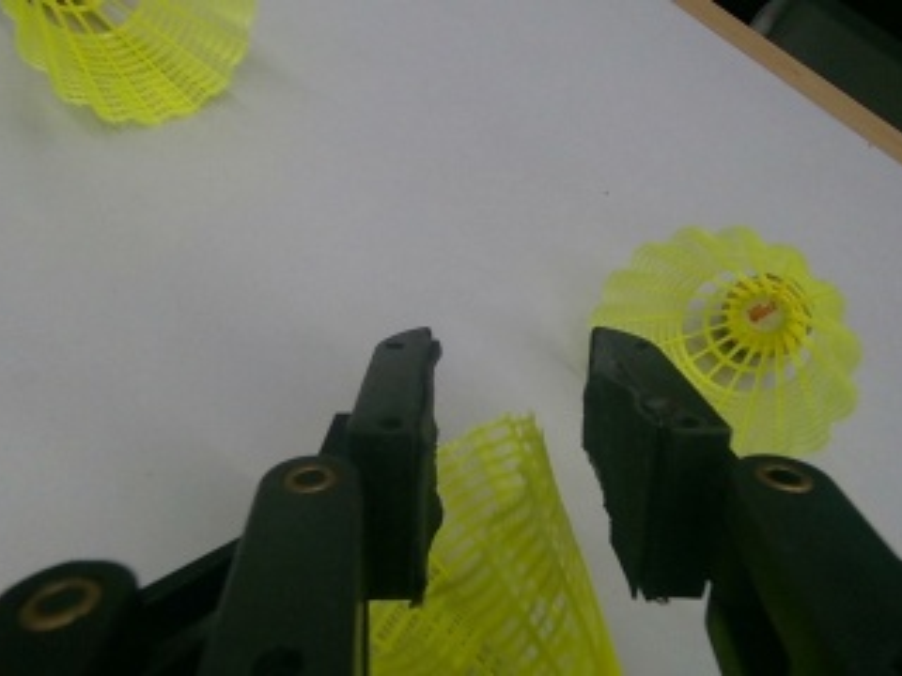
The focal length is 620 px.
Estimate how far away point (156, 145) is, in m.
0.173
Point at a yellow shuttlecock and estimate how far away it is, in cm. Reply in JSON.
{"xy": [717, 294], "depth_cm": 18.8}
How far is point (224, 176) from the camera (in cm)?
17.5
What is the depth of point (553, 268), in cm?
19.6
